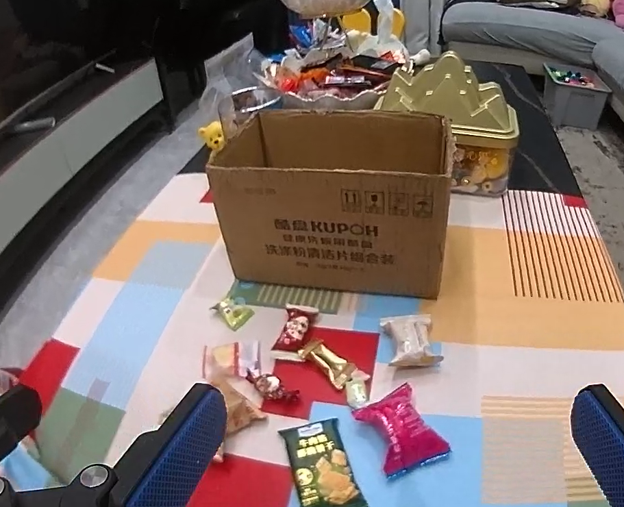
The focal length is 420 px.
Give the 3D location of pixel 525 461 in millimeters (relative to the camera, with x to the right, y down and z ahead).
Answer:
(167, 173, 284)

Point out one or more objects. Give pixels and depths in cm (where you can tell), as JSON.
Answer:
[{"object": "pink packet", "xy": [404, 429], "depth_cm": 30.0}, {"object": "open cardboard box", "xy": [335, 214], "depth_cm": 38.9}, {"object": "green packet", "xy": [324, 463], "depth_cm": 30.9}, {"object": "colourful checked cloth", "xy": [543, 329], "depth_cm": 38.0}, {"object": "gold tin", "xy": [454, 107]}]

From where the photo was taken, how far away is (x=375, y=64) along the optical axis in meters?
0.70

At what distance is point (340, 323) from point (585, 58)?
189.9 cm

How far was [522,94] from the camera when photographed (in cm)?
85.7

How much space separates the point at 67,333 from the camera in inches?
18.63

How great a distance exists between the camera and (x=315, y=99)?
0.63 m

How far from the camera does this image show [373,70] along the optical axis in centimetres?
68.3

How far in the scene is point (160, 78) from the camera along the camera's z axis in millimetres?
1764

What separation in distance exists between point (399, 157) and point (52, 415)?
0.51 metres

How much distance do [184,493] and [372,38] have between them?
1095 mm

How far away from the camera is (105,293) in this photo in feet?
1.70

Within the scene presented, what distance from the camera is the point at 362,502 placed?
283mm

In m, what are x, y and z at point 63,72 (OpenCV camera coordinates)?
(-1.131, -0.768, 1.496)

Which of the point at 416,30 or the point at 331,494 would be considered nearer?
the point at 331,494

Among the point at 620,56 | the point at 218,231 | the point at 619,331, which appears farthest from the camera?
the point at 620,56

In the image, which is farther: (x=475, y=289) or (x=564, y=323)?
(x=475, y=289)

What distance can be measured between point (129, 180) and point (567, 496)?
1.78m
